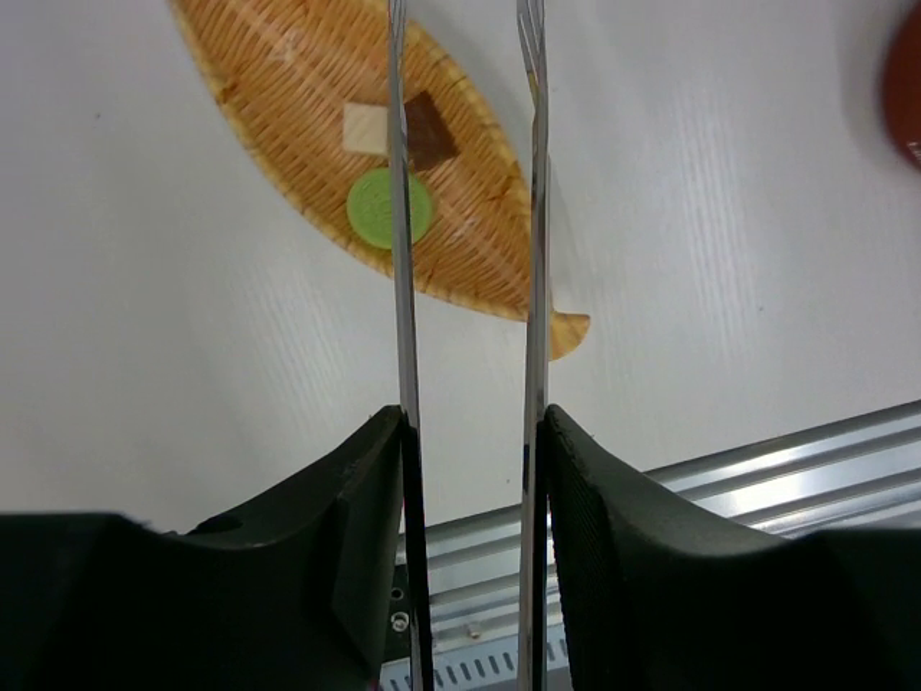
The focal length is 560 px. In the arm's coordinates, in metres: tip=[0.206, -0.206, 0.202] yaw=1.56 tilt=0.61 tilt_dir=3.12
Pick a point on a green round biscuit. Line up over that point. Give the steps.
Green round biscuit: at (369, 195)
Where the gripper would land: (473, 306)
Gap right in the picture: about -0.055 m
Gap up in the picture: about 0.058 m
Picture right, in the arm's axes = (cos(yaw), sin(yaw)) = (cos(1.56), sin(1.56)) = (0.011, 1.000)
Picture up, in the arm's axes = (-sin(yaw), cos(yaw)) = (-1.000, 0.011)
Move = gap right * picture right + gap up * picture up = -0.055 * (0.011, 1.000) + 0.058 * (-1.000, 0.011) = (-0.059, -0.054) m
Goal = tip + move = (0.206, -0.206) + (-0.059, -0.054) = (0.147, -0.260) m
Distance to move = sqrt((-0.059)^2 + (-0.054)^2) = 0.080 m
Lined up before the move (within 0.02 m)? 0.080 >= 0.02, so no
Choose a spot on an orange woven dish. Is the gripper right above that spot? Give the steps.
Orange woven dish: at (282, 64)
Where the gripper would land: (473, 306)
Gap right in the picture: about -0.097 m
Gap up in the picture: about 0.125 m
Picture right, in the arm's axes = (cos(yaw), sin(yaw)) = (cos(1.56), sin(1.56)) = (0.011, 1.000)
Picture up, in the arm's axes = (-sin(yaw), cos(yaw)) = (-1.000, 0.011)
Move = gap right * picture right + gap up * picture up = -0.097 * (0.011, 1.000) + 0.125 * (-1.000, 0.011) = (-0.126, -0.096) m
Goal = tip + move = (0.206, -0.206) + (-0.126, -0.096) = (0.080, -0.302) m
Distance to move = sqrt((-0.126)^2 + (-0.096)^2) = 0.158 m
Lined up (within 0.02 m)? 0.158 >= 0.02, so no
